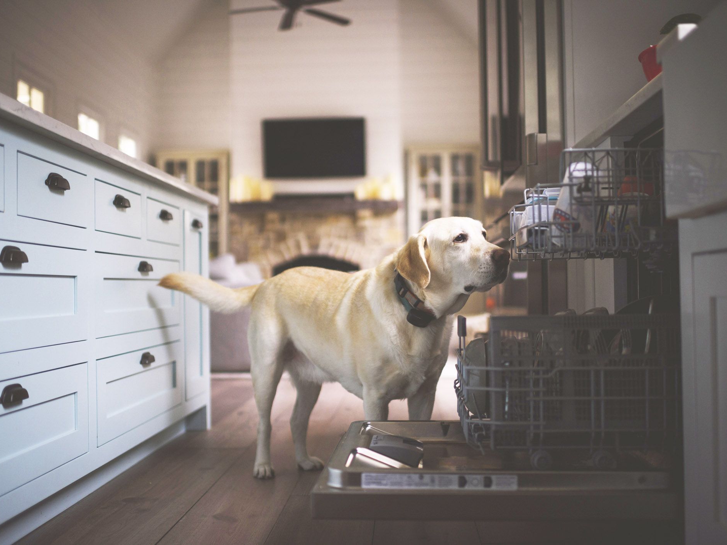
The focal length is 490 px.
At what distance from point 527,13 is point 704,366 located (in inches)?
59.8

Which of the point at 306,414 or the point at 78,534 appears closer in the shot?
the point at 78,534

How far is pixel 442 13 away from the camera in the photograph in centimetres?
696

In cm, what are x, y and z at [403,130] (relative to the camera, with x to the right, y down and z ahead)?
(57, -205, 701)

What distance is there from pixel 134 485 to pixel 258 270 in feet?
13.6

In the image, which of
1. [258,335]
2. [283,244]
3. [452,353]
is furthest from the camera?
[283,244]

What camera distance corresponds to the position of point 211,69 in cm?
735

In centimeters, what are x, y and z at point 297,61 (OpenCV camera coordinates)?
(-93, -299, 691)

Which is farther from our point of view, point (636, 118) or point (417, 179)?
point (417, 179)

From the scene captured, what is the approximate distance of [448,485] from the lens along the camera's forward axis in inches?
30.2

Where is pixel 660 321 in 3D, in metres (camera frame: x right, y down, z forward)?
(0.51, 0.08, 0.82)

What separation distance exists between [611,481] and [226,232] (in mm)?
6838

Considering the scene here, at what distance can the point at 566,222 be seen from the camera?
888 millimetres

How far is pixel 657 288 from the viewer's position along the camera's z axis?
1.24 meters

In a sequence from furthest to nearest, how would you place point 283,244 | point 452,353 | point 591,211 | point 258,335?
point 283,244 → point 452,353 → point 258,335 → point 591,211

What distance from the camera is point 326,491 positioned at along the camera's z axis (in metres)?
0.76

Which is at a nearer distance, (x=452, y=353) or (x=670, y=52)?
(x=670, y=52)

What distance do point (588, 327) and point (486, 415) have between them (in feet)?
1.03

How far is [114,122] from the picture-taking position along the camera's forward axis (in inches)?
247

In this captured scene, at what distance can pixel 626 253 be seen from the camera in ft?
3.40

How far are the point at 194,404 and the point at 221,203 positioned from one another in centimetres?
537

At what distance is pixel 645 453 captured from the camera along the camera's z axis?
98cm

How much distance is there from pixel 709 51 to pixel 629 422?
1.89 ft
